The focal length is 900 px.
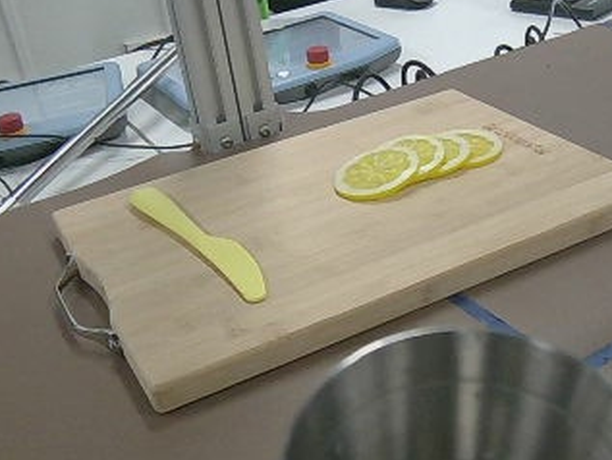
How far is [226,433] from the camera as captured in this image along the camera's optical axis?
42.4 cm

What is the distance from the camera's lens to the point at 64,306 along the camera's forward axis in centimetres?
53.8

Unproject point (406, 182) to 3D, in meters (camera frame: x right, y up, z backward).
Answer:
(0.065, 0.030, -0.575)

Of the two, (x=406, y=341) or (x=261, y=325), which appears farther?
(x=261, y=325)

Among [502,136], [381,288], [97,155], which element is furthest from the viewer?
[97,155]

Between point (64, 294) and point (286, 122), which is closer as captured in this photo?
point (64, 294)

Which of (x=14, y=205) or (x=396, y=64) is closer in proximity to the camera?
(x=14, y=205)

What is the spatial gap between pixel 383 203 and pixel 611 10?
2.676 feet

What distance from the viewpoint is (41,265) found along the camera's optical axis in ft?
1.961

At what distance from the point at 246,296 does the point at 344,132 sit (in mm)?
226

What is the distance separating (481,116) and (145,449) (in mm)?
372

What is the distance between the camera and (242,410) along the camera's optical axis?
0.436 meters

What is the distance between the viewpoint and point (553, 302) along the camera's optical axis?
0.474m

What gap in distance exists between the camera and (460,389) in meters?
0.146

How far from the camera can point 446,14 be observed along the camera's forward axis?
1.337 meters

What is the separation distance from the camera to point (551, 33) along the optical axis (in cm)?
120.9

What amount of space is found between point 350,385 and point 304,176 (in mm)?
483

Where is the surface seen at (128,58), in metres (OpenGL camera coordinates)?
(-0.254, 0.246, -1.328)

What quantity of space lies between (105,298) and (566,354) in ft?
1.368

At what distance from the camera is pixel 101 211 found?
61.4cm

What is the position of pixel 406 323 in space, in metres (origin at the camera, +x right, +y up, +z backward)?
(0.054, -0.050, -0.476)

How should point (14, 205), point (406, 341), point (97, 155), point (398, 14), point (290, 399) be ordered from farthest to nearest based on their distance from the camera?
point (398, 14)
point (97, 155)
point (14, 205)
point (290, 399)
point (406, 341)

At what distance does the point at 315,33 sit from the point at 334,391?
1128 millimetres
